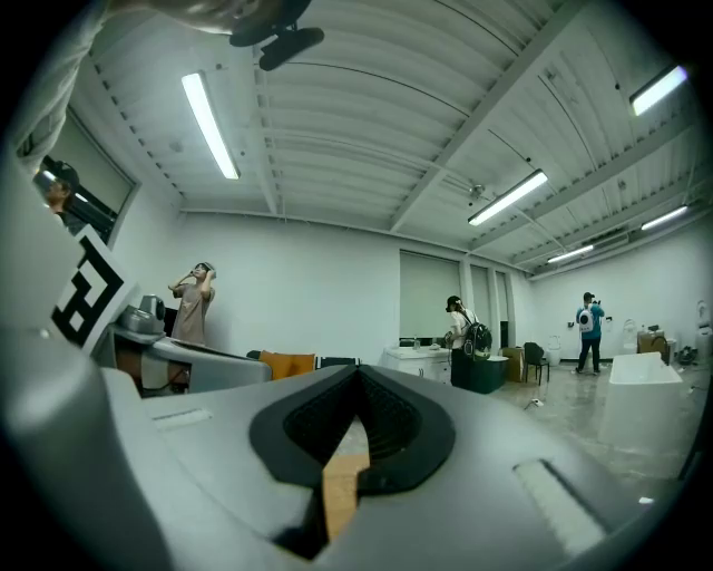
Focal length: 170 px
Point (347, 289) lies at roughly 250 cm from the camera.
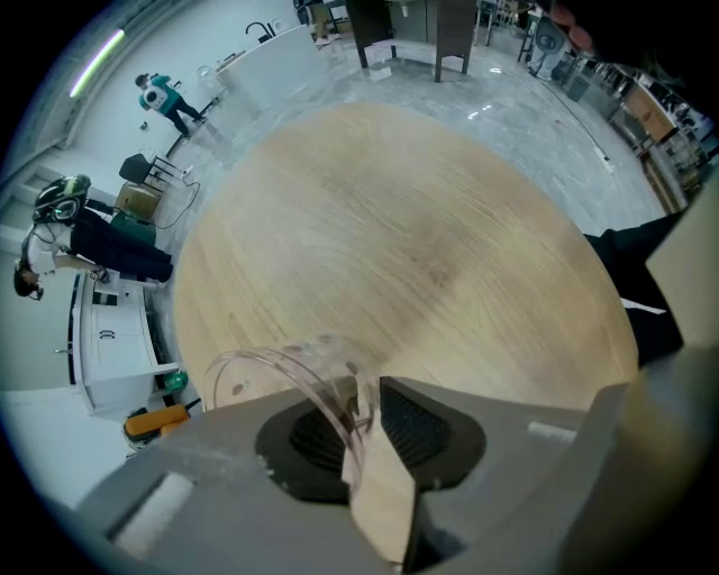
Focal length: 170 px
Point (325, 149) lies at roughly 15 cm from the camera.
